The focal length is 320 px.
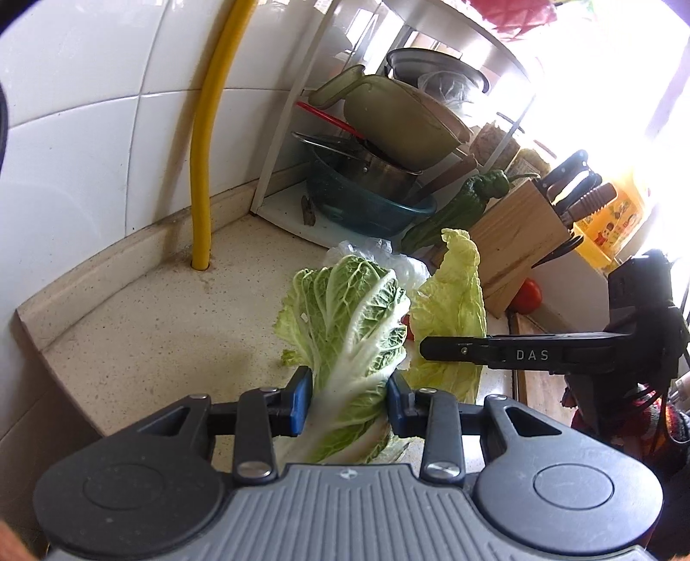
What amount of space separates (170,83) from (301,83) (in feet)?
0.527

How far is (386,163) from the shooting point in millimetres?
410

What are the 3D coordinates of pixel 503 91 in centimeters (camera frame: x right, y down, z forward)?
(26.2, -35.8, 41.2)

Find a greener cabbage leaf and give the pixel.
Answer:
[349, 319]

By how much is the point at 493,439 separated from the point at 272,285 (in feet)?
0.960

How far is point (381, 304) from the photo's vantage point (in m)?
0.149

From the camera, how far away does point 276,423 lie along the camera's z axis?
0.097m

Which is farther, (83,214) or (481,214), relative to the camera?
(481,214)

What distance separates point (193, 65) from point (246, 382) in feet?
0.849

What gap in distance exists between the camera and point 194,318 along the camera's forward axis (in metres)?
0.264

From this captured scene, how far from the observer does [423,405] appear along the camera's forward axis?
0.104 metres

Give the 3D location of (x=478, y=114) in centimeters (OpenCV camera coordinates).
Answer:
(18.3, -26.6, 37.0)

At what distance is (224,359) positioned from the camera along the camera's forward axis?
252 mm

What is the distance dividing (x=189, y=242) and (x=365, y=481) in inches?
12.67

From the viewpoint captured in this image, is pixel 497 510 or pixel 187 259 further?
pixel 187 259

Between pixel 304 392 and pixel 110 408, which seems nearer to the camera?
pixel 304 392

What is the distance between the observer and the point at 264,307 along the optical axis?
0.310 m

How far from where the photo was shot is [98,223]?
190mm
